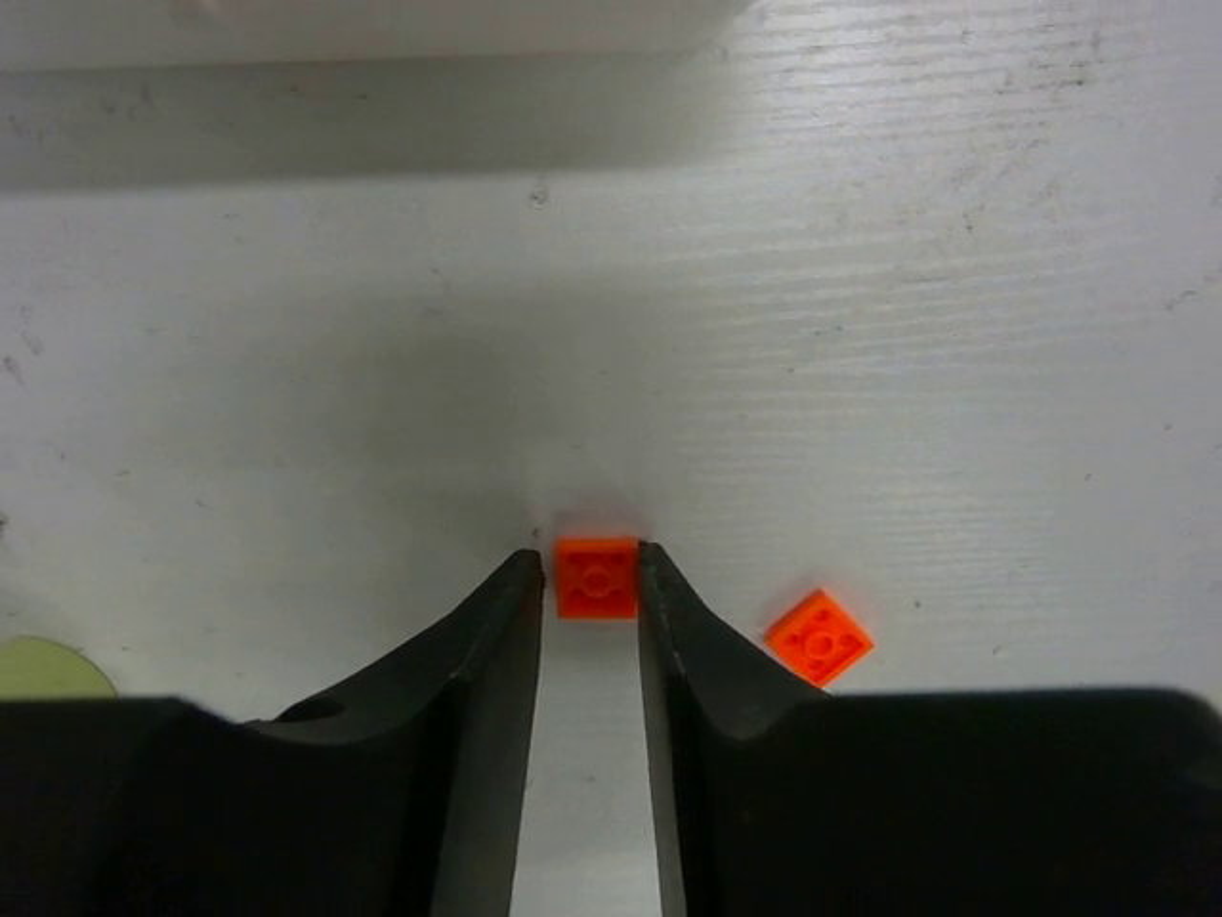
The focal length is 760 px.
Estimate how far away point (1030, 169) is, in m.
0.13
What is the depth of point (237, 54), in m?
0.12
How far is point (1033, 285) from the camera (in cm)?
13.6
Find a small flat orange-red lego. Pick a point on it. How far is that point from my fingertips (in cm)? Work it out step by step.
Where the fingertips would meet: pixel (588, 561), depth ≈ 14.9 cm
Small flat orange-red lego: pixel (596, 577), depth ≈ 15.0 cm
Forward = object depth − fingertip depth = 15.0 − 14.9 = 0.1 cm
Right of the fingertips ≈ 0.2 cm
Down from the fingertips ≈ 0.3 cm
Distance = √(forward² + right² + down²) = √(0.1² + 0.2² + 0.3²) = 0.4 cm
